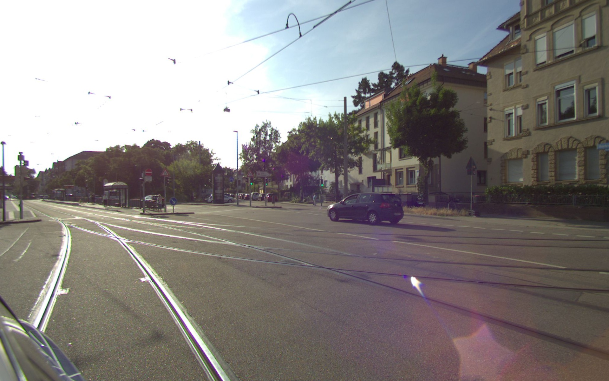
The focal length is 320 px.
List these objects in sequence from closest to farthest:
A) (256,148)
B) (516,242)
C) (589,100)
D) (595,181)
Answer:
(516,242) → (595,181) → (589,100) → (256,148)

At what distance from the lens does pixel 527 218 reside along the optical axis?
15.6 meters

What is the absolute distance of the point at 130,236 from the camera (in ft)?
36.6

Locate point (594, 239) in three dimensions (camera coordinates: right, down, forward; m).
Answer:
(8.40, 1.38, 9.00)

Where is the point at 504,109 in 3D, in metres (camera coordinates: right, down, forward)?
(16.64, -6.33, 25.73)

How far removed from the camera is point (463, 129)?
68.9ft

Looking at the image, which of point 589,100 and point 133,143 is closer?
point 589,100

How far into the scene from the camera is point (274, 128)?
228 feet

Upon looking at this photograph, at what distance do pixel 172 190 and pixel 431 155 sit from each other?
159 feet

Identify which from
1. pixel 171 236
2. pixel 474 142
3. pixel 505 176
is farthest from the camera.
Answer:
pixel 474 142

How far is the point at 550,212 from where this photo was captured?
16.8m

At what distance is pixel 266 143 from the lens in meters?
69.2

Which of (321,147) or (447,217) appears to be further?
(321,147)

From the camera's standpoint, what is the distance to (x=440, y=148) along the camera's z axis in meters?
20.1

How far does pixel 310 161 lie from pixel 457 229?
109 feet

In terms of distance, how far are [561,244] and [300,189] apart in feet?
162

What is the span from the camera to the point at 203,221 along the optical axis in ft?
54.5

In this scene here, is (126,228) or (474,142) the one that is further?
(474,142)

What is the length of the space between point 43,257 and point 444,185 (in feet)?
110

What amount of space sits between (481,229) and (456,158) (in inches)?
968

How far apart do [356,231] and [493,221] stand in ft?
24.7

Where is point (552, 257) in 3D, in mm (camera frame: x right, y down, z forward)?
(5332, 1382, 6668)

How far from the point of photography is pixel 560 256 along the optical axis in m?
6.68
